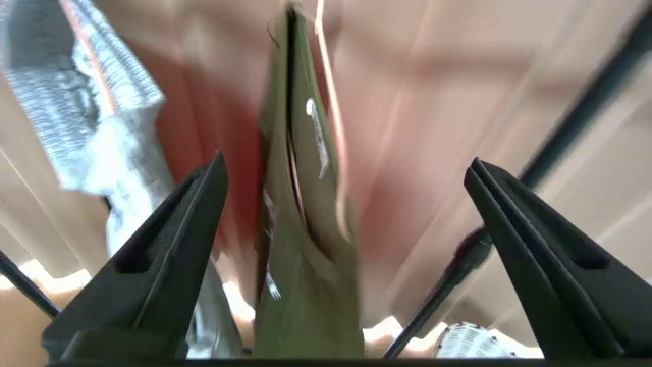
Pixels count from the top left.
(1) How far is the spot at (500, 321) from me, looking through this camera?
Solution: Roughly 761 millimetres from the viewpoint.
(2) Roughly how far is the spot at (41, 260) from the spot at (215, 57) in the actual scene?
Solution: Around 856 millimetres, point to point.
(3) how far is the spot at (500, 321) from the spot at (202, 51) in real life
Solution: Approximately 830 millimetres.
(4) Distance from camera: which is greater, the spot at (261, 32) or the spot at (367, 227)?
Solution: The farther one is the spot at (367, 227).
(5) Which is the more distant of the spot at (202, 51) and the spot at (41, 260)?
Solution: It's the spot at (41, 260).
